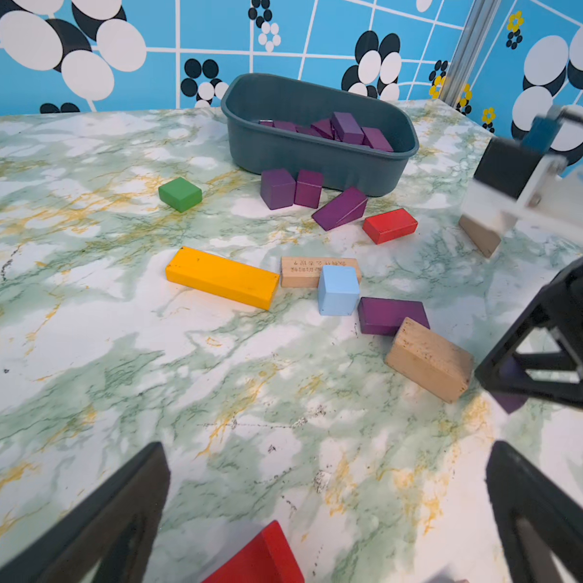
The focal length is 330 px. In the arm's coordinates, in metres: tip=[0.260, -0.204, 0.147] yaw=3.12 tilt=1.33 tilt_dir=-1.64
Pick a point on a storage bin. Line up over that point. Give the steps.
Storage bin: at (318, 156)
Spot straight below the gripper: (278, 551)
Gap right in the image ≈ 0.008 m
Gap up in the image ≈ 0.342 m
Image right, in the arm's axes = (cos(yaw), sin(yaw)) = (cos(3.12), sin(3.12)) = (-1.000, 0.022)
Image up, in the arm's axes = (-sin(yaw), cos(yaw)) = (-0.022, -1.000)
Move = gap right * image right + gap up * image up = 0.008 * (-1.000, 0.022) + 0.342 * (-0.022, -1.000) = (-0.016, -0.342) m
Goal = tip + move = (0.260, -0.204) + (-0.016, -0.342) = (0.244, -0.546) m
Length of the move = sqrt((-0.016)^2 + (-0.342)^2) = 0.342 m
Lined up before the move (within 0.02 m)? 0.342 >= 0.02, so no
